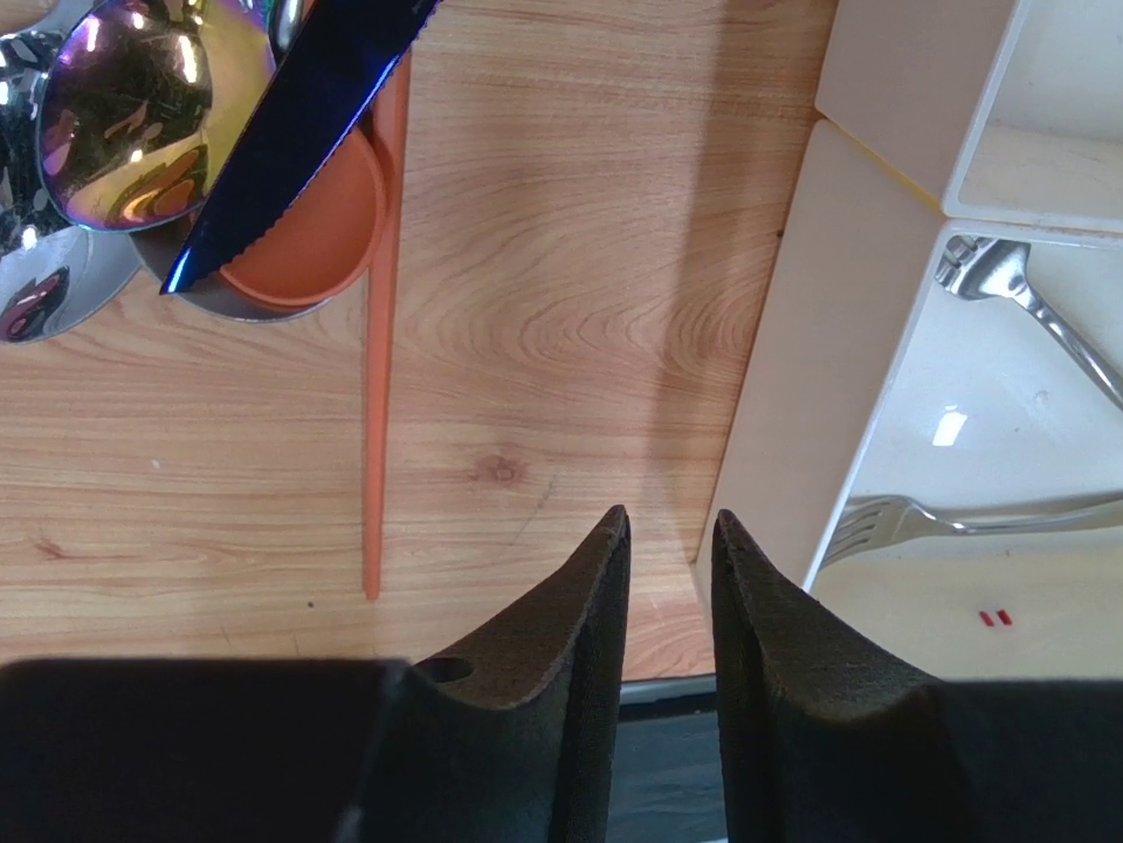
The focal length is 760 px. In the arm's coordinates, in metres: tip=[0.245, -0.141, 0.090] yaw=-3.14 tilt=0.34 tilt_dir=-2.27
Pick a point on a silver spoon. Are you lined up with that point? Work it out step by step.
Silver spoon: pixel (21, 273)
Where the gripper would land: (606, 327)
Gap right in the picture ≈ -0.122 m
Gap up in the picture ≈ 0.039 m
Picture right, in the arm's axes = (cos(yaw), sin(yaw)) = (cos(-3.14), sin(-3.14)) = (-1.000, -0.002)
Picture up, in the arm's axes = (-sin(yaw), cos(yaw)) = (0.002, -1.000)
Move = gap right * picture right + gap up * picture up = -0.122 * (-1.000, -0.002) + 0.039 * (0.002, -1.000) = (0.122, -0.039) m
Target = tip + move = (0.245, -0.141) + (0.122, -0.039) = (0.367, -0.180) m
Length of the move = sqrt(0.122^2 + (-0.039)^2) = 0.128 m
Lined up (within 0.02 m)? 0.128 >= 0.02, so no
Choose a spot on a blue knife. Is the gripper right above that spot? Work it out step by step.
Blue knife: pixel (270, 171)
Where the gripper would land: (606, 327)
Gap right in the picture ≈ -0.071 m
Gap up in the picture ≈ 0.054 m
Picture right, in the arm's axes = (cos(yaw), sin(yaw)) = (cos(-3.14), sin(-3.14)) = (-1.000, -0.002)
Picture up, in the arm's axes = (-sin(yaw), cos(yaw)) = (0.002, -1.000)
Move = gap right * picture right + gap up * picture up = -0.071 * (-1.000, -0.002) + 0.054 * (0.002, -1.000) = (0.071, -0.054) m
Target = tip + move = (0.245, -0.141) + (0.071, -0.054) = (0.316, -0.195) m
Length of the move = sqrt(0.071^2 + (-0.054)^2) = 0.089 m
Lined up (within 0.02 m)? 0.089 >= 0.02, so no
